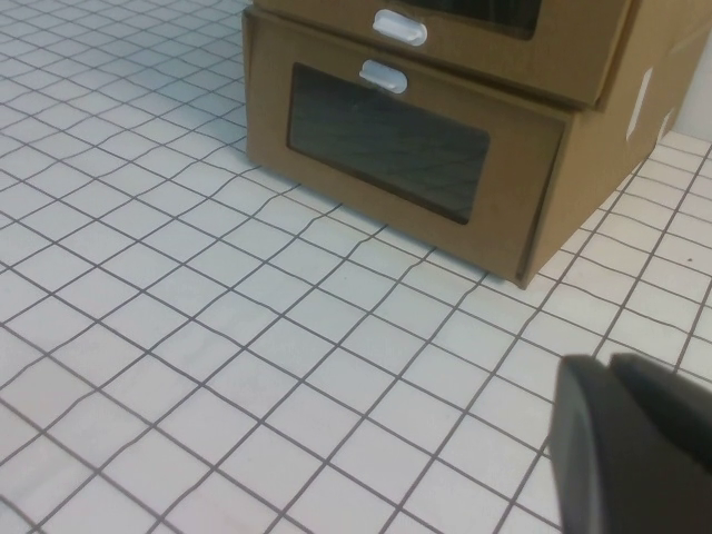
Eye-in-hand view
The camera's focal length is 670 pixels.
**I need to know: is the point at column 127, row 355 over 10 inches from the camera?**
yep

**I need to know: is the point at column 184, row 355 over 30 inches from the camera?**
nope

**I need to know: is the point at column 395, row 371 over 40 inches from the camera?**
nope

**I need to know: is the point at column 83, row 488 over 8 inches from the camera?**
yep

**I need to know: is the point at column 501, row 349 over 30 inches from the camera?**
nope

